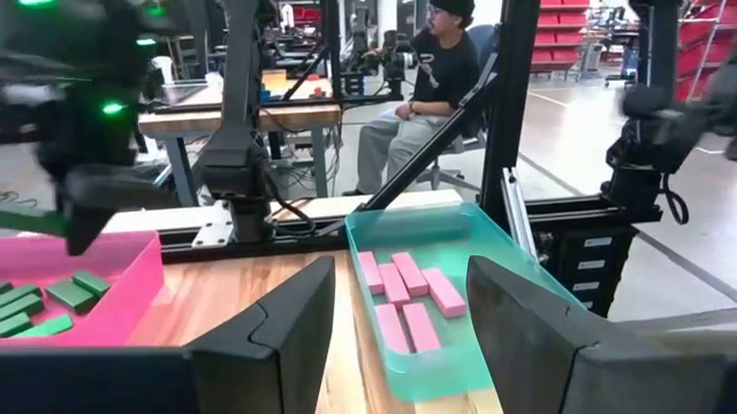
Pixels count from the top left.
1. In its own camera frame, must the tool tip rise or drop to point straight at the pink block located at (416, 282)?
Down
2. If the end effector travels 200 millimetres straight along where it's pointed, does it stop short of the pink block located at (416, 282)?
Yep
3. how far sideways is the pink block located at (416, 282) from the tool tip
Answer in millimeters.
44 millimetres to the right
